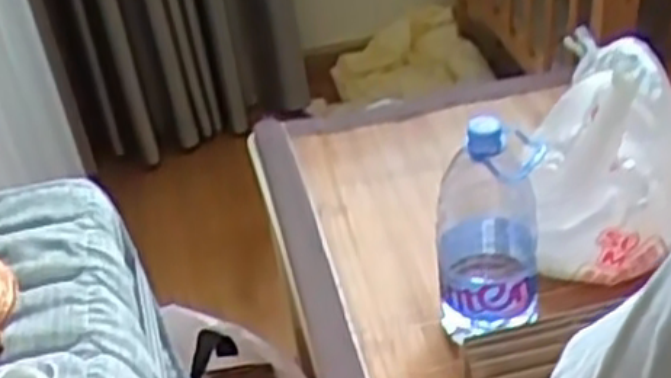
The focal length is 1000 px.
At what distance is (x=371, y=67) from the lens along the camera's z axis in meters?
2.61

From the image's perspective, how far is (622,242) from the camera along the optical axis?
1.05m

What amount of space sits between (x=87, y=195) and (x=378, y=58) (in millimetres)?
1975

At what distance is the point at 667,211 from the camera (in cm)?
104.7

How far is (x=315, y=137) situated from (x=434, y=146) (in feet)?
0.56

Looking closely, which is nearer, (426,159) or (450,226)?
(450,226)

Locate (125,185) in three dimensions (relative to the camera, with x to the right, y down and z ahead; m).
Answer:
(-0.443, -0.007, 2.137)

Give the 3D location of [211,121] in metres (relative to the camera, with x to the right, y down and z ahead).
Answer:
(-0.282, -0.153, 2.295)

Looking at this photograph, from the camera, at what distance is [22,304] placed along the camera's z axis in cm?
60.3

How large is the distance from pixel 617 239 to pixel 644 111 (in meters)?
0.14

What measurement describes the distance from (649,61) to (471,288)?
365 millimetres

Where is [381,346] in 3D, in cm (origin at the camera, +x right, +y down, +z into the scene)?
(4.7, 16.2, 102.2)

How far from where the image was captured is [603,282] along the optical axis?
108.4cm

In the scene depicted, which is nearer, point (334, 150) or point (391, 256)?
point (391, 256)

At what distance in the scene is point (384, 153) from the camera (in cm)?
139.1

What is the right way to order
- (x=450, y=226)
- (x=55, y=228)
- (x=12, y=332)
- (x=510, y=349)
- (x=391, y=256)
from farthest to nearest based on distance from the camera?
(x=391, y=256)
(x=450, y=226)
(x=510, y=349)
(x=55, y=228)
(x=12, y=332)

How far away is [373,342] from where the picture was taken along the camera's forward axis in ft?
3.35

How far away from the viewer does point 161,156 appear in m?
2.20

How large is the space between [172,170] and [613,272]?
1.30 metres

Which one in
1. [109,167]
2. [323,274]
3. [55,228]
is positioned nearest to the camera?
[55,228]

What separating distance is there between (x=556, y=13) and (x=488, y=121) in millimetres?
967

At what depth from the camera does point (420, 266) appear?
1.17 m
